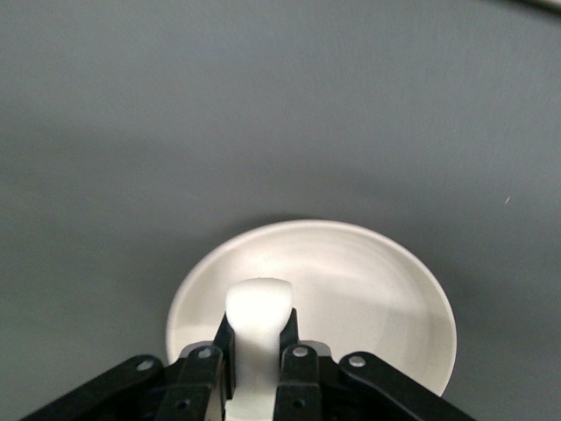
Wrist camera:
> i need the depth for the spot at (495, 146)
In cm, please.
21.9 centimetres.
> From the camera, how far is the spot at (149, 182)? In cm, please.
23.6 centimetres.
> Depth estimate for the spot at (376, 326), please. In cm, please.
25.6 centimetres.
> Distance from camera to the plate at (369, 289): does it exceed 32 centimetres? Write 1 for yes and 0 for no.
0
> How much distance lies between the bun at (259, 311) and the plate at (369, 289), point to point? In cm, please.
13.7 centimetres.
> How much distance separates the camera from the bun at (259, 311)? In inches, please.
5.2 inches.
